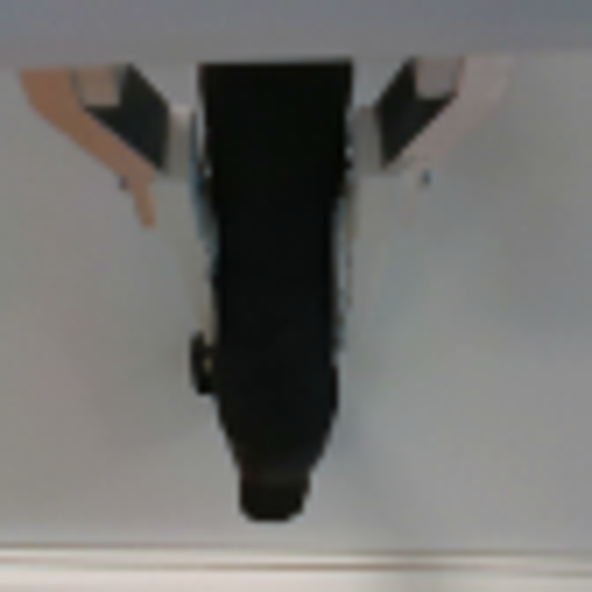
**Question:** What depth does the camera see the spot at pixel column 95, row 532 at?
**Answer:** Somewhere near 34.0 centimeters.

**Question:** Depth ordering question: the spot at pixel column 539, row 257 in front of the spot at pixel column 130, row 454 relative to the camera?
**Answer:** yes

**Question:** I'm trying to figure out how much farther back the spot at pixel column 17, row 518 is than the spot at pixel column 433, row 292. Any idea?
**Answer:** The spot at pixel column 17, row 518 sits 6.3 centimeters further back.

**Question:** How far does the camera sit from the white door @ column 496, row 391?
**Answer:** 29.5 centimeters, roughly.

